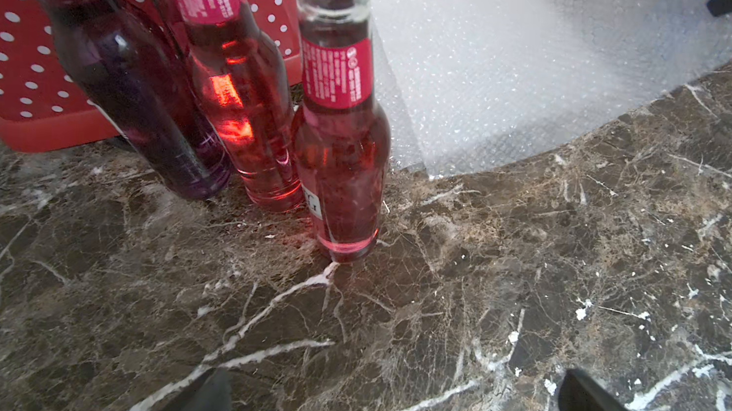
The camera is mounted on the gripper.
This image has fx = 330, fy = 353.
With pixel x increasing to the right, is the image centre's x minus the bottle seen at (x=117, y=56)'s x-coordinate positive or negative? positive
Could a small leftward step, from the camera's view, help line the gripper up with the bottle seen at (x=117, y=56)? yes
